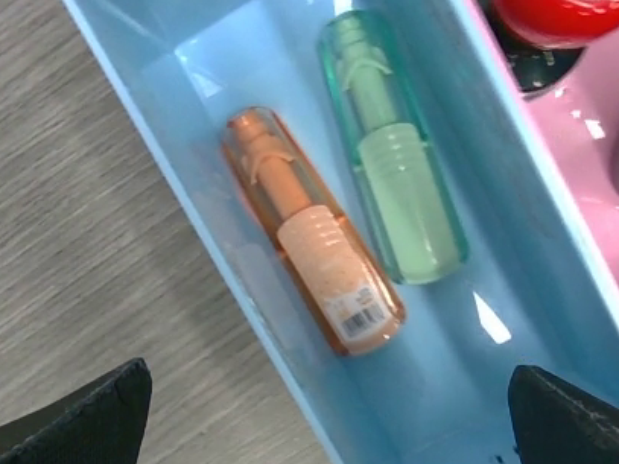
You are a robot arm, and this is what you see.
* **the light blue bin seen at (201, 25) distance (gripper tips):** 12.1 centimeters
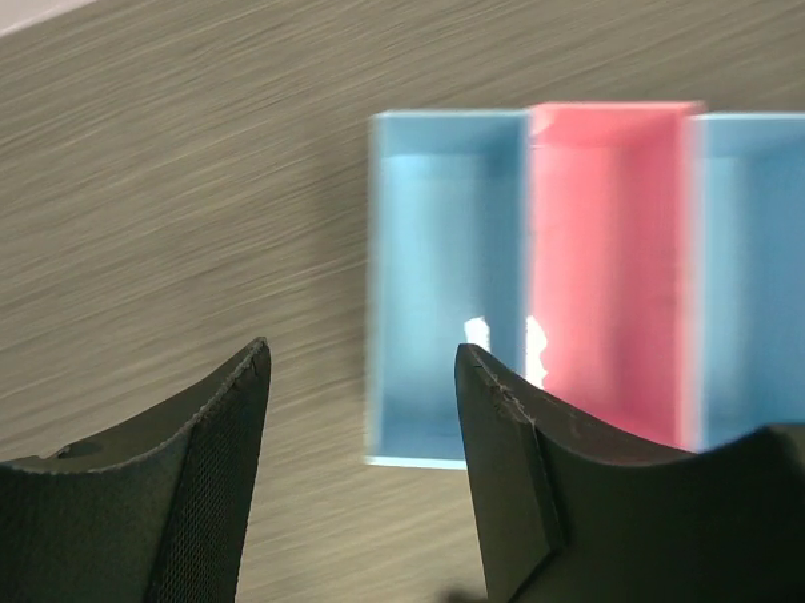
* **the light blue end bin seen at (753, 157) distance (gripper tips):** 28.9 centimeters
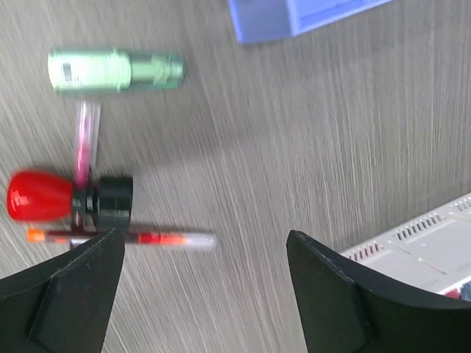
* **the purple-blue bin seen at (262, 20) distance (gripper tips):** 13.6 centimeters
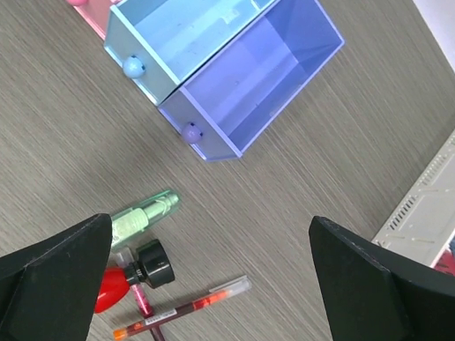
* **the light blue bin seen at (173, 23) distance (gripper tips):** 26.3 centimeters
